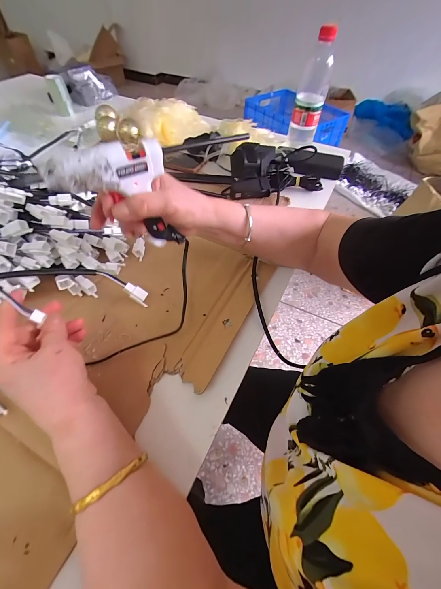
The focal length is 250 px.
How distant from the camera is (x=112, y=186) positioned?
0.23m

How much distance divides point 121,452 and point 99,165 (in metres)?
0.24

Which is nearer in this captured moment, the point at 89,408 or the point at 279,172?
the point at 89,408

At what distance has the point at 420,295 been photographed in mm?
209

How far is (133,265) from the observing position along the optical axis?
1.272 ft

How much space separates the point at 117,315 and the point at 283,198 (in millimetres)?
380

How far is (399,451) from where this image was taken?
158mm

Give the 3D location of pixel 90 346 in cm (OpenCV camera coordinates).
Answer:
(-16.2, 6.4, 30.8)

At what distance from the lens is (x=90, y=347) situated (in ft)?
1.01

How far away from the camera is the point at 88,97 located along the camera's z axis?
77.6 centimetres

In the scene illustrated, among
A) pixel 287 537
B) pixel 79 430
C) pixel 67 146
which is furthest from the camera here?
pixel 67 146

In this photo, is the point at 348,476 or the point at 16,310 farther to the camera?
the point at 16,310

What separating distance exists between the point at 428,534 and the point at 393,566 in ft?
0.08

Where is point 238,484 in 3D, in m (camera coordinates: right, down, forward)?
(0.062, 0.659, 0.862)

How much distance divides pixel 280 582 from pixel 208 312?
25.1cm

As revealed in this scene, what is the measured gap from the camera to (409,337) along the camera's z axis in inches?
7.77

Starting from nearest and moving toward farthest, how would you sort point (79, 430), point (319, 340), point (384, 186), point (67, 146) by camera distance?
point (79, 430), point (67, 146), point (319, 340), point (384, 186)

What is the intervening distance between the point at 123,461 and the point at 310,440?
156mm

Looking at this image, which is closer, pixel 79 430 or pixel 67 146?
pixel 79 430

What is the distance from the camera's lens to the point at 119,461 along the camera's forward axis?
19.8cm

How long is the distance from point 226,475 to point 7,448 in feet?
2.73

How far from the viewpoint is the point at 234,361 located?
0.999 feet

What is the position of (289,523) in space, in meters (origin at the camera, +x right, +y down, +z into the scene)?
(0.049, 0.164, 0.178)
